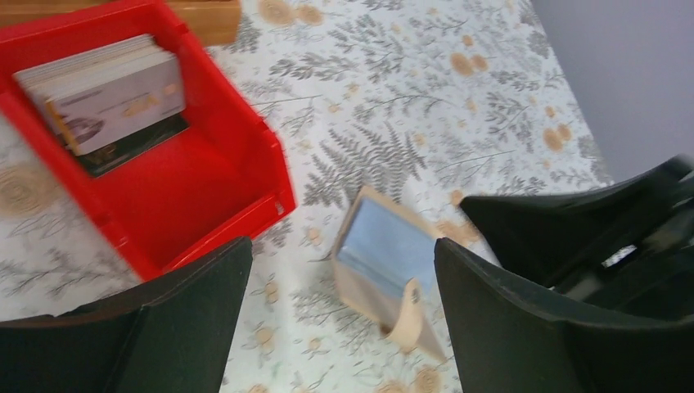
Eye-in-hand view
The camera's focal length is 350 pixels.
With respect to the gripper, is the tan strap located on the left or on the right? Right!
